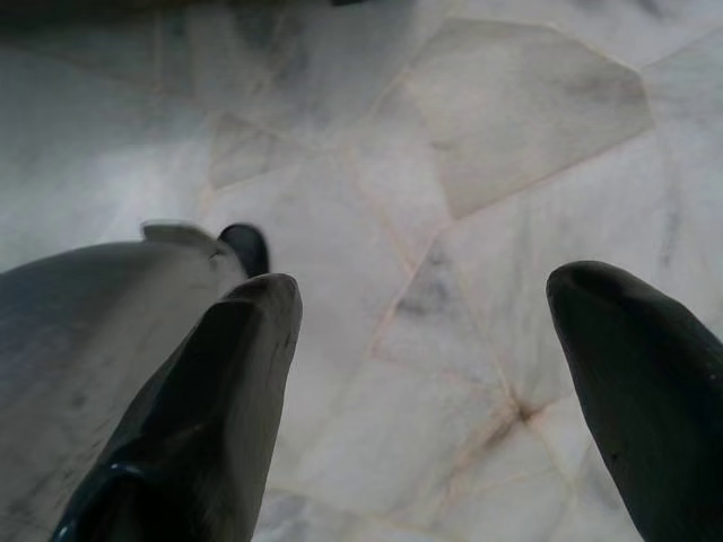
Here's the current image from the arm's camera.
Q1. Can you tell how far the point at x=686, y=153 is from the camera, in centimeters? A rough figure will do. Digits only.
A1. 66

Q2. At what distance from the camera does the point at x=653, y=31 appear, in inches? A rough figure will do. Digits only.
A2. 25

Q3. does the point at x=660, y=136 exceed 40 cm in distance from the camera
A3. Yes.

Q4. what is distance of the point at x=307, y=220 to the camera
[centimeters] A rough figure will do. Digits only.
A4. 59

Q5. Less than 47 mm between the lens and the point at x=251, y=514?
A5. No.

